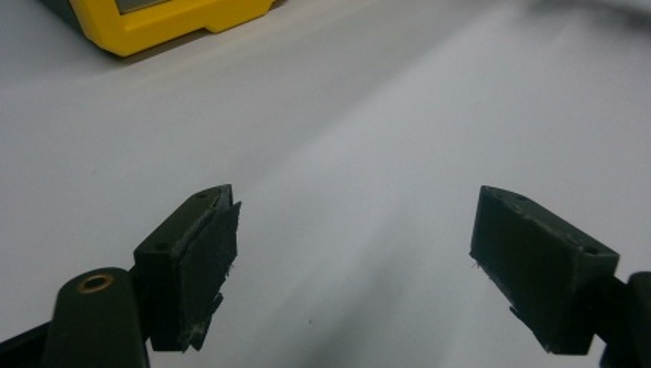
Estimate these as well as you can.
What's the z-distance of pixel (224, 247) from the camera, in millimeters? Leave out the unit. 86
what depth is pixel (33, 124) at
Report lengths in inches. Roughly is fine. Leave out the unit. 7
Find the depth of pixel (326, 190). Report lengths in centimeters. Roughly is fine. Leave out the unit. 17
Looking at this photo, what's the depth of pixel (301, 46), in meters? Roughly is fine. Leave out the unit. 0.25
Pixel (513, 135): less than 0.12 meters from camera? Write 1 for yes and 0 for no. 0
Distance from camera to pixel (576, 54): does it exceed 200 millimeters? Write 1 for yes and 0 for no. 1
